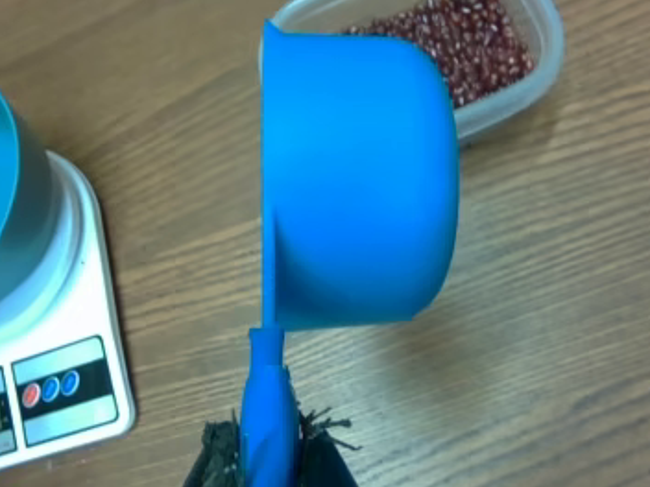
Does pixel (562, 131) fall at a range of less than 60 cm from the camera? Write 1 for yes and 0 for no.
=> 1
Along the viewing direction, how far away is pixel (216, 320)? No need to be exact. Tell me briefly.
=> Close to 38 cm.
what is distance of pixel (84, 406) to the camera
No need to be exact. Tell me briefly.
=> Looks like 37 cm.
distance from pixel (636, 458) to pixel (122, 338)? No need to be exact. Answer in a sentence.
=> I get 31 cm.
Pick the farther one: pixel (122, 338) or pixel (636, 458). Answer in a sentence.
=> Pixel (122, 338) is deeper.
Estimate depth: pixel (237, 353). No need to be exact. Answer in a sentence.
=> It's 38 cm away.
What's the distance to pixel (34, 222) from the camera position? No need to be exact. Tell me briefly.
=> Around 34 cm.
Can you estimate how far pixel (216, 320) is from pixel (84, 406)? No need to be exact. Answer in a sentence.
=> My estimate is 10 cm.
